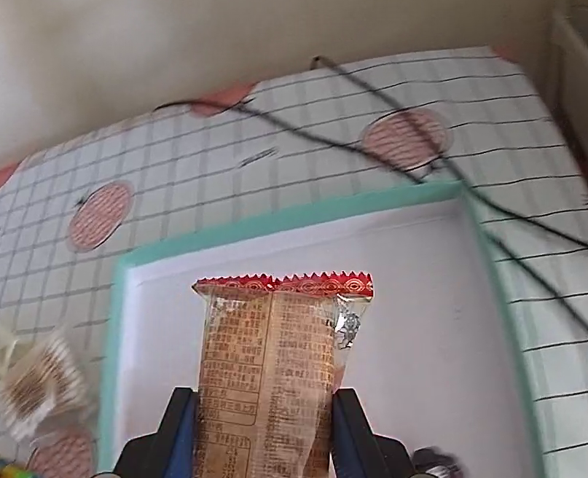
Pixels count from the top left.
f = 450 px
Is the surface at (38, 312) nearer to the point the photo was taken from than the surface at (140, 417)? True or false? False.
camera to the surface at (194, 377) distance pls 25.4 cm.
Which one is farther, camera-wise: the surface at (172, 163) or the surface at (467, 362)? The surface at (172, 163).
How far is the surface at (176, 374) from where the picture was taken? 25.8 cm.
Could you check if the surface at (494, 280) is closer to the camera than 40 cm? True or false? True.
